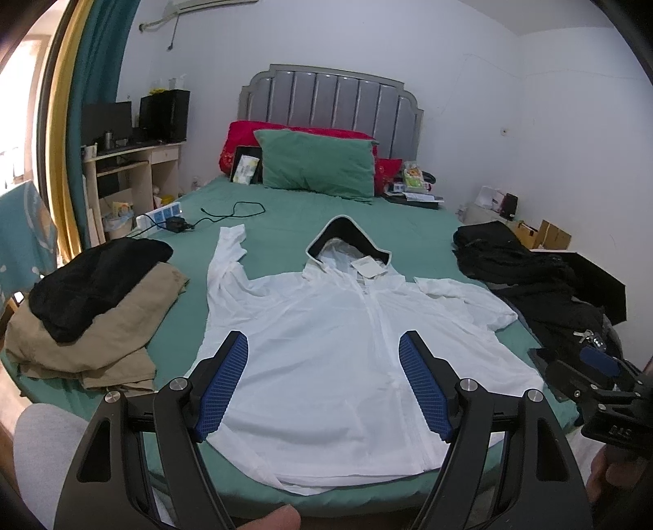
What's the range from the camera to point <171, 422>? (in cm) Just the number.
5.3

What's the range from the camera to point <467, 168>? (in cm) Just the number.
195.8

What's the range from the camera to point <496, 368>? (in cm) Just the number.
34.6

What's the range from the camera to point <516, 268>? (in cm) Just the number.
55.8

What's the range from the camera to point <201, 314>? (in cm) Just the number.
41.1

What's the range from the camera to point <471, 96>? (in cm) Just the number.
159.4

